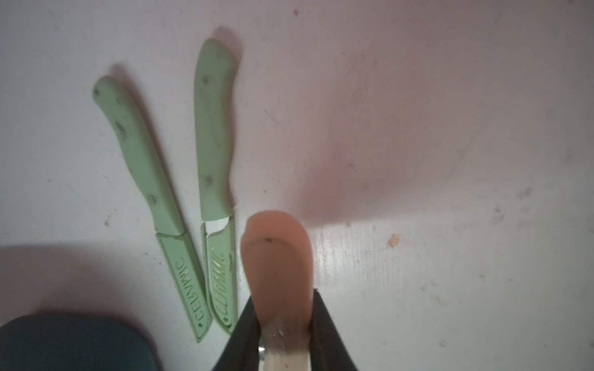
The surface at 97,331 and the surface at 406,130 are 24.0 cm apart.
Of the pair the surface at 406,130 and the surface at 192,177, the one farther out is the surface at 192,177.
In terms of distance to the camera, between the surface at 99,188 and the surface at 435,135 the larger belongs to the surface at 99,188.
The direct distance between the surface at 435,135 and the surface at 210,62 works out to 11.7 cm.
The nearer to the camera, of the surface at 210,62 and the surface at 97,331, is the surface at 210,62.
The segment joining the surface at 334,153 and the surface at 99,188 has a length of 15.7 cm.
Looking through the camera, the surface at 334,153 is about 11.2 cm away.
